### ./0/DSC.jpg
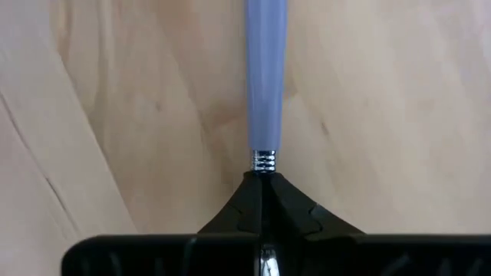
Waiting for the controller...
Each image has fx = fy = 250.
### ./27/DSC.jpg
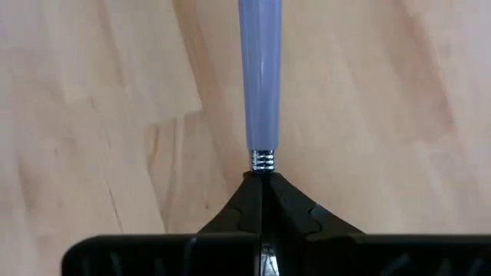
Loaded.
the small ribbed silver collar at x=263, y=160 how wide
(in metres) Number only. 0.010
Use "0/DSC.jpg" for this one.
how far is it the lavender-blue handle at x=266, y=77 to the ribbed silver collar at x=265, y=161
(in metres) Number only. 0.036
